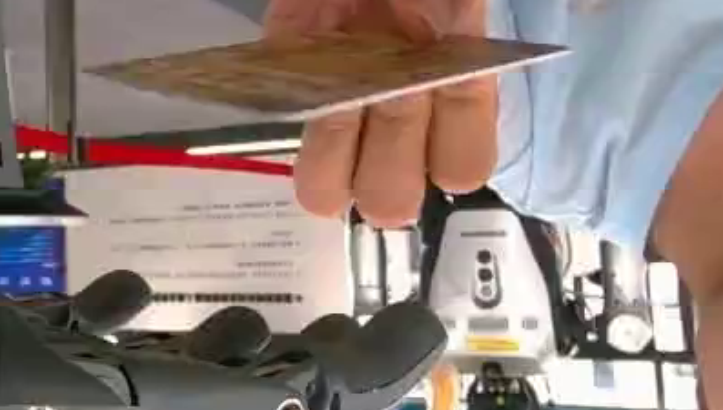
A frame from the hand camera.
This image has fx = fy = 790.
(1) how far away is point (11, 203) from the camera in this shot
A. 0.61 metres
B. 2.72 metres
C. 0.29 metres
D. 1.29 metres
Solution: D
(2) Need depth of point (694, 26) from the camera.
A. 1.03 metres
B. 1.59 metres
C. 0.66 metres
Solution: C
(3) Say the depth of point (10, 212).
A. 0.67 metres
B. 1.26 metres
Solution: B
